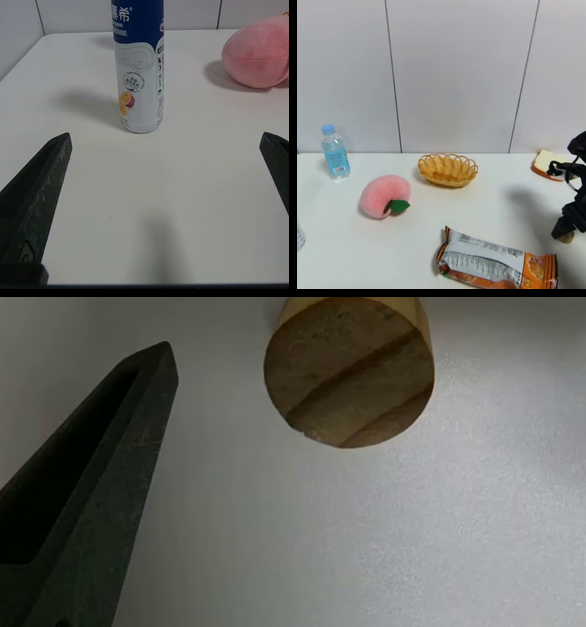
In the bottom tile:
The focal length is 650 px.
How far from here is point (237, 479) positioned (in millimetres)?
166

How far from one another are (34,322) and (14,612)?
94 mm

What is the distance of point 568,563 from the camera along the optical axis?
0.17 metres

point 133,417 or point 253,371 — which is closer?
point 133,417

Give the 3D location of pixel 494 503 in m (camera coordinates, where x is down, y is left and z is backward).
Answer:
(0.010, -0.051, -0.161)

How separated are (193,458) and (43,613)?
9.0 cm

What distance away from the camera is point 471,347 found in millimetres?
139

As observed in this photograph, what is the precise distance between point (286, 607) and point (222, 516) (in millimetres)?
34

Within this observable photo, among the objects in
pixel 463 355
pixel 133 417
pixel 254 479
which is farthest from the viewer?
pixel 254 479

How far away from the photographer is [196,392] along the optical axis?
15.3 cm

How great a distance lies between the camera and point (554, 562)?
0.17 m

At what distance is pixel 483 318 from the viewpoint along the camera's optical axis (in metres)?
0.14

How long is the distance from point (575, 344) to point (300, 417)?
0.06 m

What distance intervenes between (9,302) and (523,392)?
116mm

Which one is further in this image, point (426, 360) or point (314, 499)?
point (314, 499)

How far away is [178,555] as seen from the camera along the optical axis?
0.18m

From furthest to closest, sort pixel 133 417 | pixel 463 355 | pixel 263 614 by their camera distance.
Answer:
pixel 263 614 → pixel 463 355 → pixel 133 417

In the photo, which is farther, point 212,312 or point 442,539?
point 442,539

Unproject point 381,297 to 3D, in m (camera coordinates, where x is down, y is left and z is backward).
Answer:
(-0.030, -0.016, -0.114)

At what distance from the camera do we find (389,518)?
166 mm

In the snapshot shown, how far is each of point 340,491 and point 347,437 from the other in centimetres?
3.8

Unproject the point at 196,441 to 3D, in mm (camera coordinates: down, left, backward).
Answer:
(-5, 23, -161)

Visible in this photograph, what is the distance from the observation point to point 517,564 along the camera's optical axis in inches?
6.71
